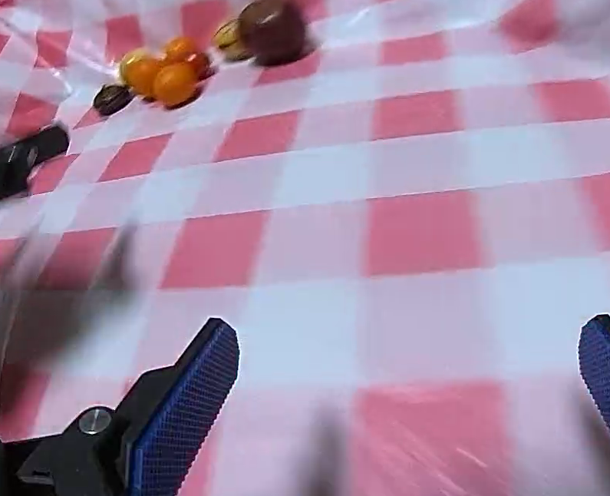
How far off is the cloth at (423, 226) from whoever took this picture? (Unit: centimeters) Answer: Its depth is about 22.9 centimetres.
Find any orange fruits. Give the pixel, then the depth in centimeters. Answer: (168, 78), 40.2 centimetres
